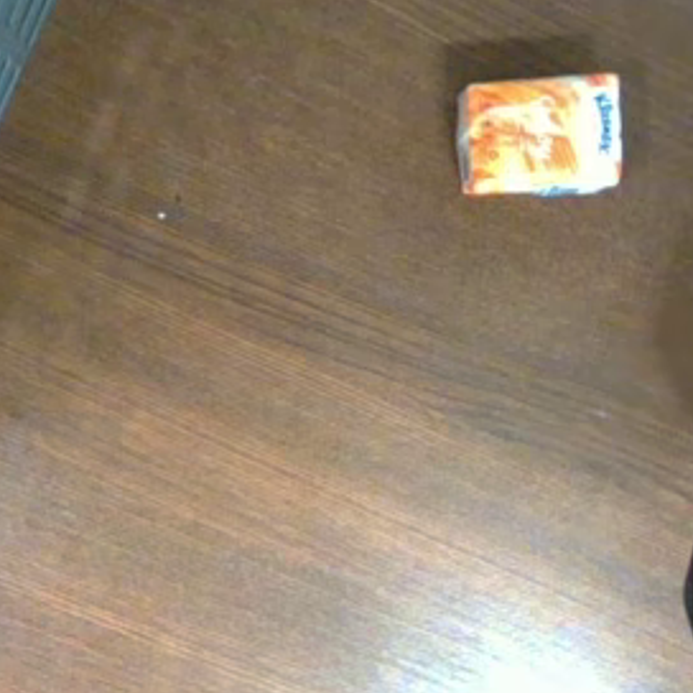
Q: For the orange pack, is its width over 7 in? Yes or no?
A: no
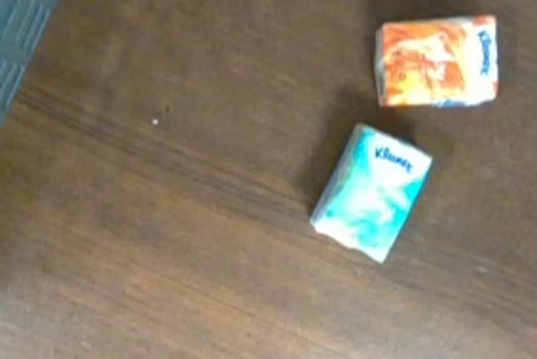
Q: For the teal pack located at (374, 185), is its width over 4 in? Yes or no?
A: no
